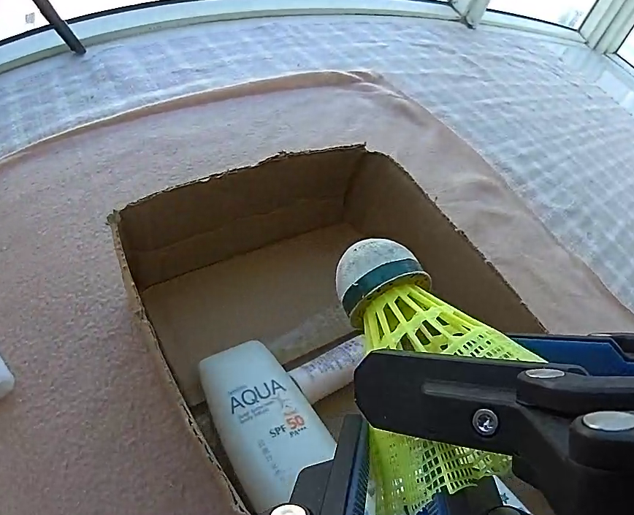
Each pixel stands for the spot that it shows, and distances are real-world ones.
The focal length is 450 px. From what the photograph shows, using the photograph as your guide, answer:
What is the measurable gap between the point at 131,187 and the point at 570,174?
1.659ft

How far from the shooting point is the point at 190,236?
0.860ft

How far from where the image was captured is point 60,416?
8.38 inches

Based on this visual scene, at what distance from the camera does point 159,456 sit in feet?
0.700

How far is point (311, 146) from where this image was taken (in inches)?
15.83

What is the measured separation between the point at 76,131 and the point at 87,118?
2.6cm

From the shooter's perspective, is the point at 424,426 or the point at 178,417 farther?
the point at 178,417

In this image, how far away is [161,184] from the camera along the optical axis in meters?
0.336

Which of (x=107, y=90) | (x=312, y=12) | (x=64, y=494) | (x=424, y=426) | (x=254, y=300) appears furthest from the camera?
(x=312, y=12)

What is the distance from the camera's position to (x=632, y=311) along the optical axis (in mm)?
371

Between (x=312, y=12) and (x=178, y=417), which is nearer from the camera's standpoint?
(x=178, y=417)

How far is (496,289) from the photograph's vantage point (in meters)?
0.246

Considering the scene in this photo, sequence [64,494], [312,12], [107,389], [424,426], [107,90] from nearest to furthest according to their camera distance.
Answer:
[424,426] → [64,494] → [107,389] → [107,90] → [312,12]

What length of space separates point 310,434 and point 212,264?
0.135 m

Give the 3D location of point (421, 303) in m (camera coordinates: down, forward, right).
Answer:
(0.013, 0.125, 0.029)

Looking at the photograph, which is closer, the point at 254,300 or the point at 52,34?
the point at 254,300

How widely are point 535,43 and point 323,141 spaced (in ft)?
2.718

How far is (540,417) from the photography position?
0.192 ft

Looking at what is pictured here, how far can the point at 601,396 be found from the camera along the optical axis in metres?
0.052

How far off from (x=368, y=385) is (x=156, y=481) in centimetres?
17.3

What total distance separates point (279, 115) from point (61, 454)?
342 millimetres

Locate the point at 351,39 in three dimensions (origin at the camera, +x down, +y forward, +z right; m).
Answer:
(-0.316, 0.600, 0.039)

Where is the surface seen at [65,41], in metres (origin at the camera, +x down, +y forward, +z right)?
(-0.253, 0.420, -0.300)
